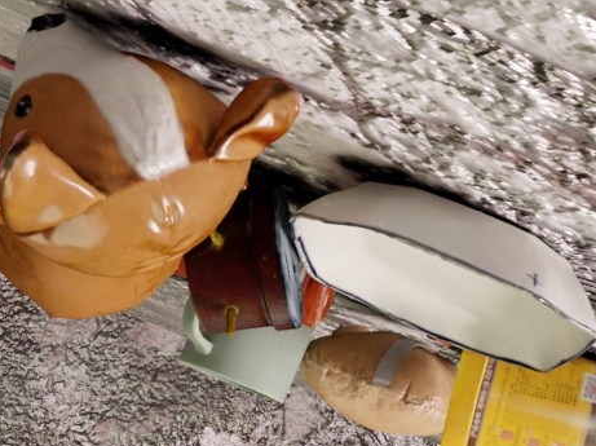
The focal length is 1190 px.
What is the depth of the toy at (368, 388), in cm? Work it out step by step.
Edge pixels: (300, 364), (450, 397)
True span: about 12.9 cm
Span in pixels = sqrt((450 - 300)^2 + (397 - 364)^2) = 154 px
Distance = focal length * true span / span in pixels = 1190 * 12.9 / 154 = 99.7 cm
